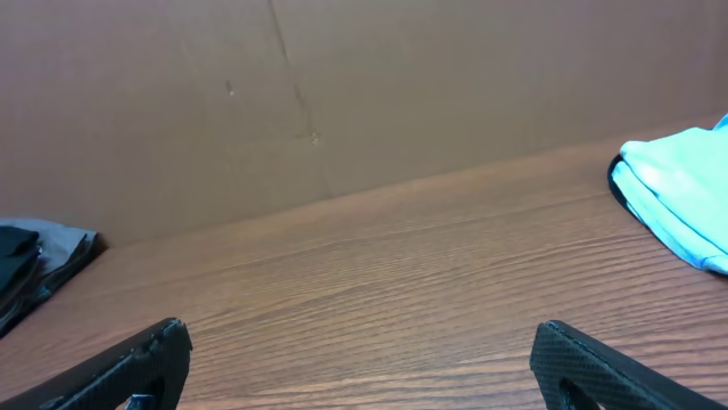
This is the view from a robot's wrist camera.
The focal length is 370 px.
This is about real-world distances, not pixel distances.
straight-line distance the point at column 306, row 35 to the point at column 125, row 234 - 501 millimetres
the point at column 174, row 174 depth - 636 millimetres
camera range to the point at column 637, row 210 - 394 millimetres
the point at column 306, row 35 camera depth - 533 millimetres
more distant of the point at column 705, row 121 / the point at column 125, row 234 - The point at column 125, row 234
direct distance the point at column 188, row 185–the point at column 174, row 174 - 28 millimetres
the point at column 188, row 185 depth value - 645 millimetres
